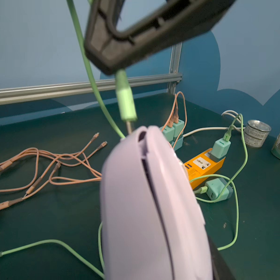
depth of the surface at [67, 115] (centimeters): 54
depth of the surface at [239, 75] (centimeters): 59
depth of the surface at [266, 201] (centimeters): 29
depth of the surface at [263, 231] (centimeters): 24
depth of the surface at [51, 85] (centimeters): 53
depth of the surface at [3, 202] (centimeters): 29
